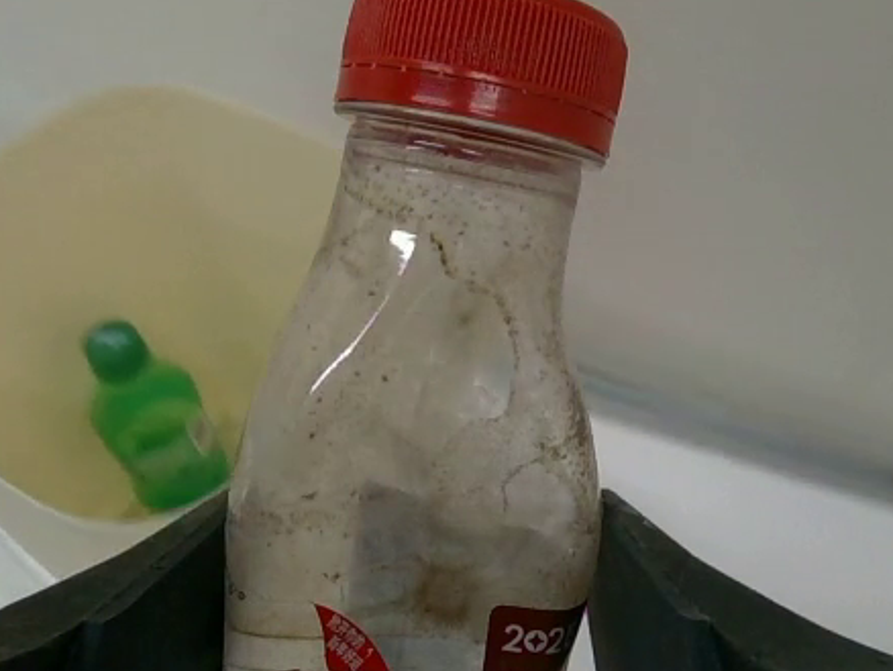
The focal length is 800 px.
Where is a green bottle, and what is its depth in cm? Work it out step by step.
Location: (147, 408)
Edges: (98, 433), (196, 392)
Size in the image = sqrt((196 - 98)^2 + (433 - 392)^2) = 106 px
True size: about 5.7 cm
Depth = focal length * true size / size in the image = 800 * 5.7 / 106 = 43.0 cm
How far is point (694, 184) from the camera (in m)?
0.475
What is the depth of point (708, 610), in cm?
8.8
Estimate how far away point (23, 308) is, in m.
0.392
